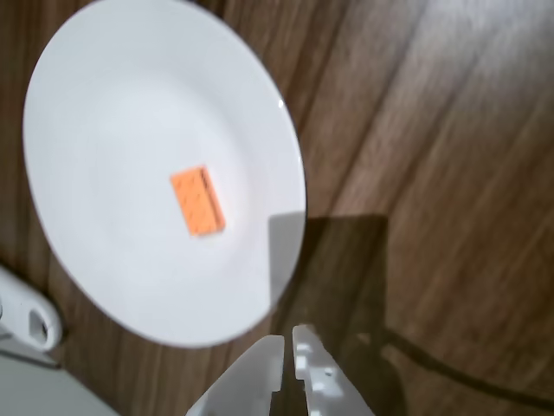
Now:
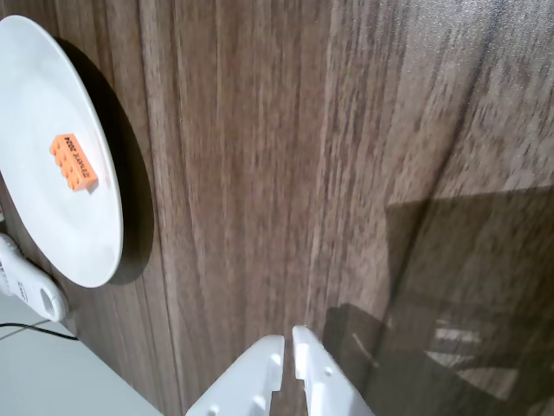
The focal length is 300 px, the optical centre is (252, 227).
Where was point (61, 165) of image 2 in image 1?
[184, 202]
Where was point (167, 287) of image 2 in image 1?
hidden
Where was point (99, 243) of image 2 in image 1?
[196, 295]
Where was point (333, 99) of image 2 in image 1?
out of view
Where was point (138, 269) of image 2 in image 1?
hidden
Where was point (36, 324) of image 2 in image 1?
[2, 344]
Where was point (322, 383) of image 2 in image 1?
on the gripper
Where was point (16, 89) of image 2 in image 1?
[105, 73]
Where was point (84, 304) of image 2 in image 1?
[96, 336]
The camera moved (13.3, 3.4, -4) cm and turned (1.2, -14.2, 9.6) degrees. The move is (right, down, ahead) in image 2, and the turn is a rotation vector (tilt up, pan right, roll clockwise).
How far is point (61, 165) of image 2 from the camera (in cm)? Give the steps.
In image 1: (184, 202)
Lens distortion: small
Without the rotation = (184, 202) rotated by (-1.2, 14.2, -9.6) degrees = (257, 214)
Shift in x = 257 − 61 = 196 px
Pixels from centre = 257 − 252 = 5 px
Depth = (focal length × move right − pixels from centre × move ahead) ÷ shift = (300 × 13.3 − 5 × (-4)) ÷ 196 = (3990 − (-20)) ÷ 196 = 4010 ÷ 196 = 20.5 cm
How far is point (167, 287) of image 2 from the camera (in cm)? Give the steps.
In image 1: hidden, so can't triangulate
Depth by eye ≈ 21.6 cm
